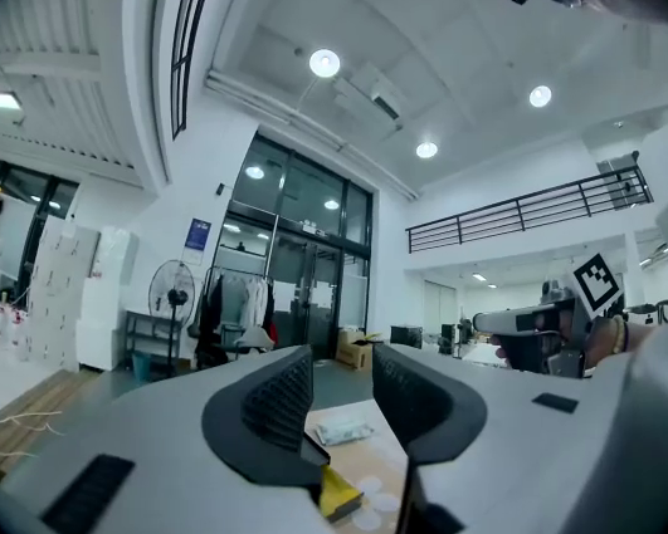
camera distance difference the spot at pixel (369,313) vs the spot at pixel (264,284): 190 cm.
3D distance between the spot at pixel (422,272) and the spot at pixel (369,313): 247 cm.
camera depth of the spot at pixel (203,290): 260 cm.
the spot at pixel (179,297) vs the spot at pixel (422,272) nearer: The spot at pixel (179,297).
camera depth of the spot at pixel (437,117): 389 cm.
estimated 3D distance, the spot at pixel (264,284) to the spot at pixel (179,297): 132 cm.
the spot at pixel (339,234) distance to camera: 484 cm.
